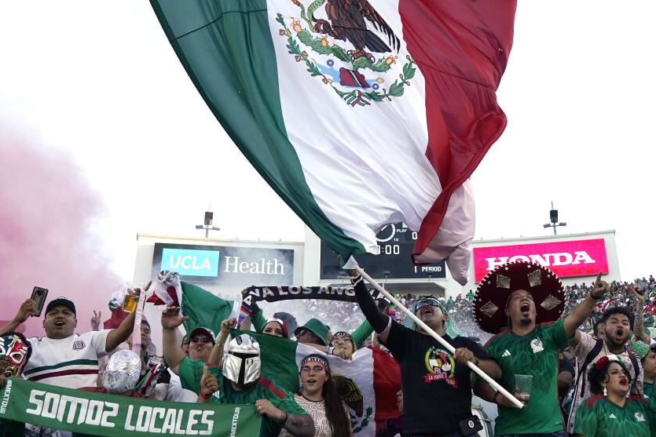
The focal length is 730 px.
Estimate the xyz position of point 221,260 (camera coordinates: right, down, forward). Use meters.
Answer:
(-7.18, 2.84, 49.84)

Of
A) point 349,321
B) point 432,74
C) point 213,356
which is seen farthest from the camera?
point 349,321

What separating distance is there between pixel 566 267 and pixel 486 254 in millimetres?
5438

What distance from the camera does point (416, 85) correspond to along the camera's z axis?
6.96m

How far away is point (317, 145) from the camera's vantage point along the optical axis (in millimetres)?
6299

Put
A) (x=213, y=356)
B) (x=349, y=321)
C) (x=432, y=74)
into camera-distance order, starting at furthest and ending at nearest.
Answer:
1. (x=349, y=321)
2. (x=432, y=74)
3. (x=213, y=356)

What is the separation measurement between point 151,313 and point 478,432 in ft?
25.6

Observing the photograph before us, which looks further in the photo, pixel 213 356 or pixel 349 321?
pixel 349 321

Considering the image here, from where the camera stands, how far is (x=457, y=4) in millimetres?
7380

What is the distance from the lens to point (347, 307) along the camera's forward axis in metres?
28.6

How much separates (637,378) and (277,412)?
342 centimetres

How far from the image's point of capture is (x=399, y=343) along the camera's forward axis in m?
6.06

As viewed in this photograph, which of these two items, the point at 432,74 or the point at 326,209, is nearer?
the point at 326,209

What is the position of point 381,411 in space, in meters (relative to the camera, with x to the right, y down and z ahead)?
(0.51, 1.84, 7.04)

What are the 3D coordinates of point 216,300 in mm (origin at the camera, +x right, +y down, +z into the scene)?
(-1230, 899, 8195)

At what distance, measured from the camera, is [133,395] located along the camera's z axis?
18.6 feet

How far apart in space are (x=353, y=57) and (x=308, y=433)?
3.36m

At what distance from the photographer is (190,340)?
708cm

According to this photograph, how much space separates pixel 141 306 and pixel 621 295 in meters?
36.9

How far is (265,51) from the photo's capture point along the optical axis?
637 centimetres

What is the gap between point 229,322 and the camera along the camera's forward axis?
5782 millimetres

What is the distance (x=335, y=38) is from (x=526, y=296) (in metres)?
2.89

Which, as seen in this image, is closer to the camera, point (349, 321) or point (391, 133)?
point (391, 133)
